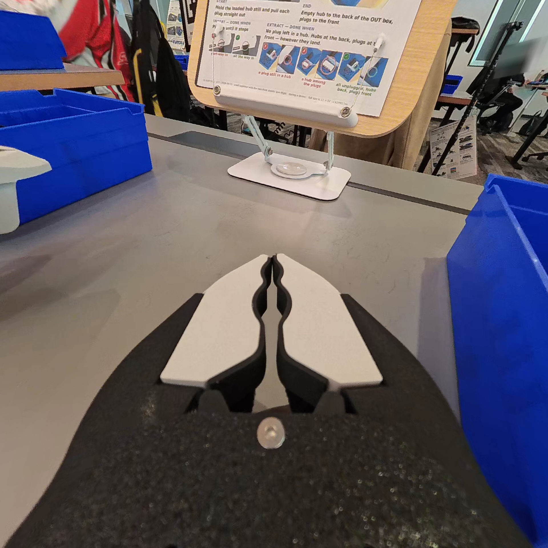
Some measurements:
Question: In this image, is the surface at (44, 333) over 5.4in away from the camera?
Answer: yes

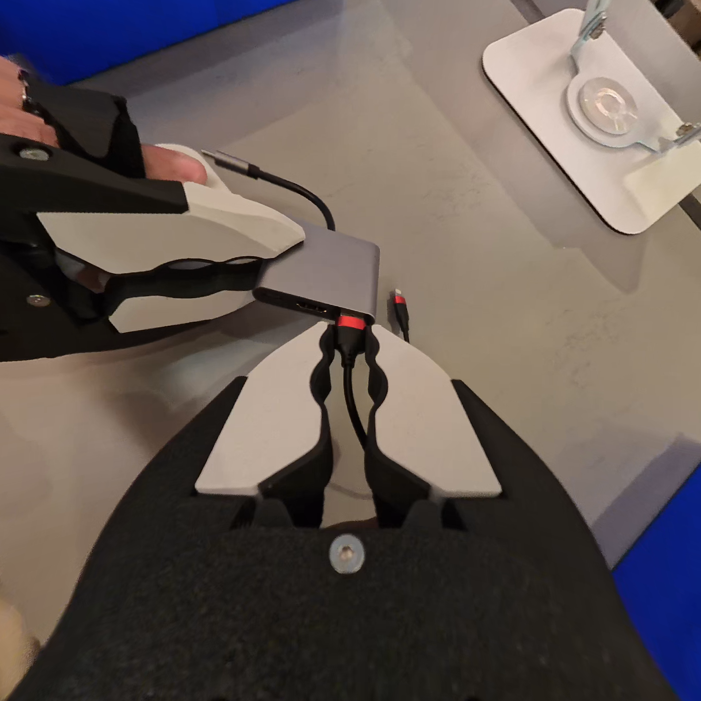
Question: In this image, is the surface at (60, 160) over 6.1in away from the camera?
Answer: no

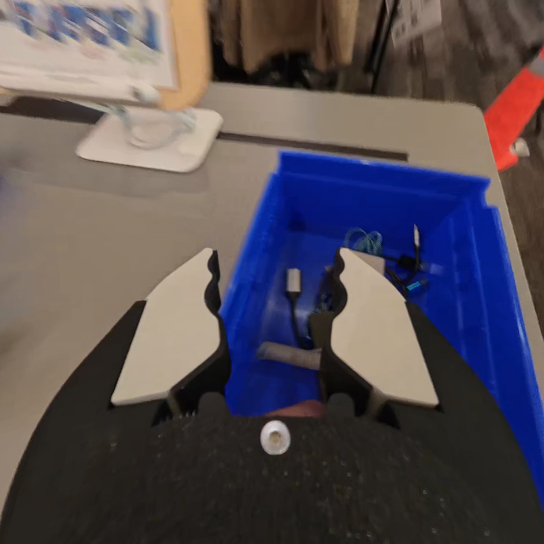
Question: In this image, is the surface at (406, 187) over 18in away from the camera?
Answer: no

